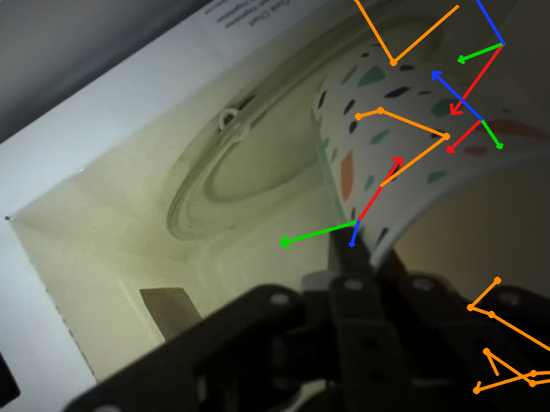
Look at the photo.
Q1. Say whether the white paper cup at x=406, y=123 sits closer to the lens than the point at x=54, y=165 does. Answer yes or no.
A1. yes

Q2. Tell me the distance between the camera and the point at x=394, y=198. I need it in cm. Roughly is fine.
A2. about 15 centimeters

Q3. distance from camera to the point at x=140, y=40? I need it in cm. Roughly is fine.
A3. about 24 centimeters

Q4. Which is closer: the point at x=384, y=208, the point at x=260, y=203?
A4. the point at x=384, y=208

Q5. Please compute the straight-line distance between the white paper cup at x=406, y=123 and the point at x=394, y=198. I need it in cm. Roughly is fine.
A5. about 3 centimeters

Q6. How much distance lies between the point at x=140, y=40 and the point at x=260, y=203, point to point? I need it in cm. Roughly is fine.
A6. about 23 centimeters

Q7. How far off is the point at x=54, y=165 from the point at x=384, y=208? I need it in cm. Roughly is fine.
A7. about 14 centimeters

